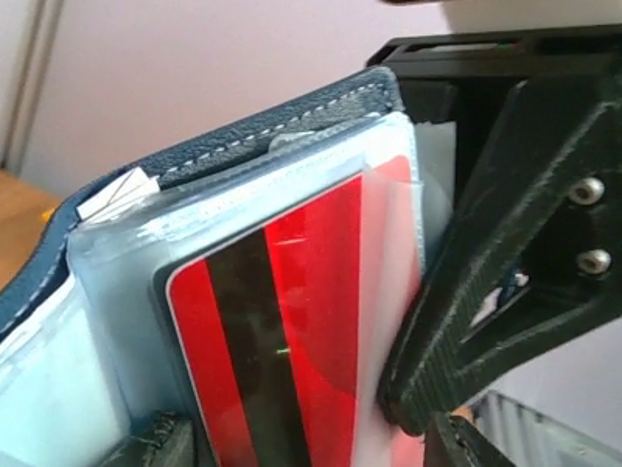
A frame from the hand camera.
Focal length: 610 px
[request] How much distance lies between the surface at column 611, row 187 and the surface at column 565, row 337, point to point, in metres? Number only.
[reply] 0.037
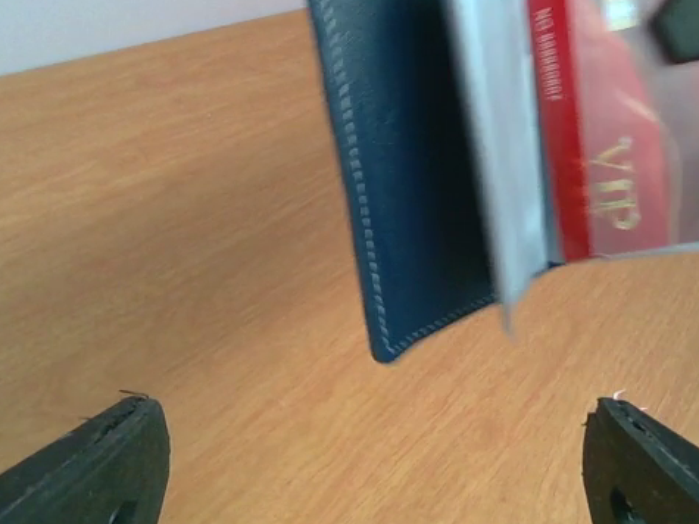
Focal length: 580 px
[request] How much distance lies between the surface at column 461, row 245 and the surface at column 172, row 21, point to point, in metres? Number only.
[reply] 0.631
